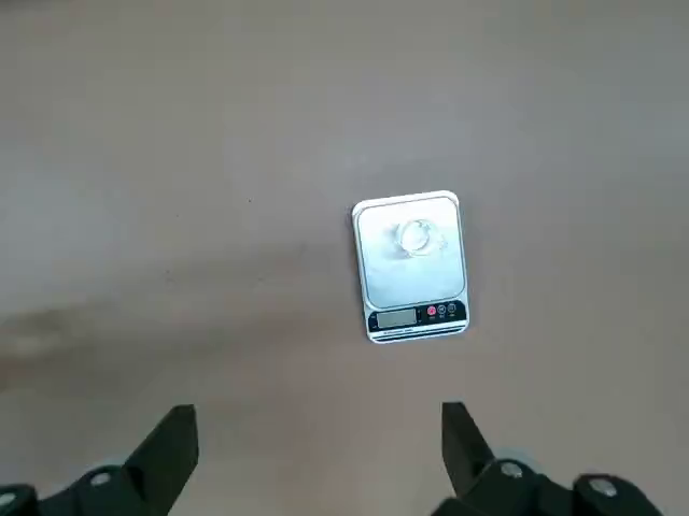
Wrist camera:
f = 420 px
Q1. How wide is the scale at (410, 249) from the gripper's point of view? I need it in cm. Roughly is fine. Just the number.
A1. 14

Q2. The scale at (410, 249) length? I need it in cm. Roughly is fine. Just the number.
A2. 20

